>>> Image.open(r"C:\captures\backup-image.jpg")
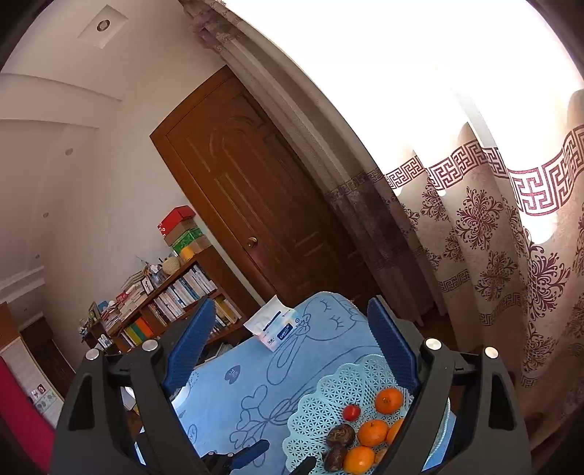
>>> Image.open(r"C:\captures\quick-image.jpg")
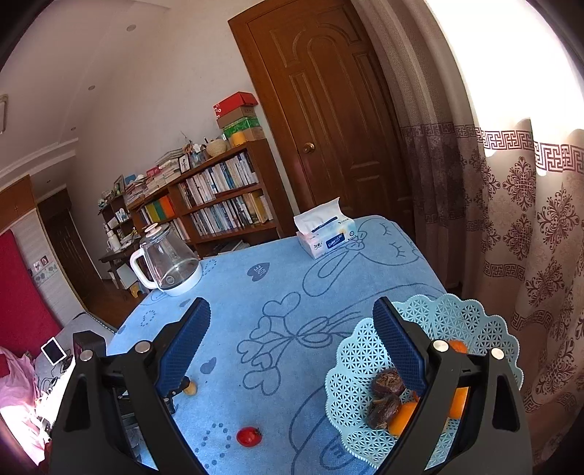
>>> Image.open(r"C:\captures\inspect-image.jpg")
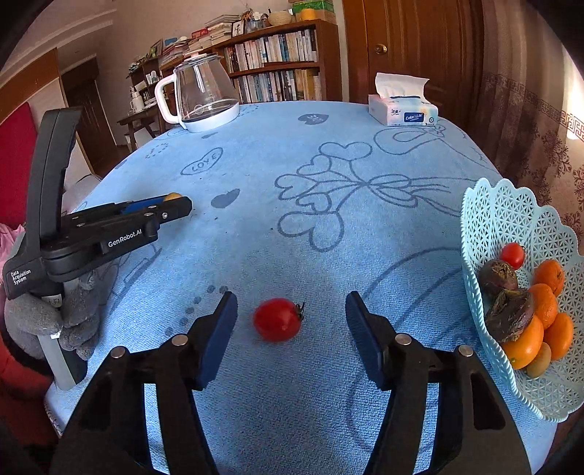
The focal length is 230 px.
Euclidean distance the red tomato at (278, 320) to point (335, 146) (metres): 0.3
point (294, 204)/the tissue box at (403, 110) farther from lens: tissue box at (403, 110)
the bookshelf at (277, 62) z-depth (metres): 1.0
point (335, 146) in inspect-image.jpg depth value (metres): 0.3
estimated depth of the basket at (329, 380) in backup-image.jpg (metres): 0.3
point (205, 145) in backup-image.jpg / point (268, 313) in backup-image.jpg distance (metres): 1.3
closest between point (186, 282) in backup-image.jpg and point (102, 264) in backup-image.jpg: point (186, 282) in backup-image.jpg
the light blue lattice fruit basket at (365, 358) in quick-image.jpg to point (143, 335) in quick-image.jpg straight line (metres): 0.5
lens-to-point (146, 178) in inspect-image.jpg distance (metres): 0.3
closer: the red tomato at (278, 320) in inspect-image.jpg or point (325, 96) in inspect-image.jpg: red tomato at (278, 320) in inspect-image.jpg
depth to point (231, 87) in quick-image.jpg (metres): 1.2
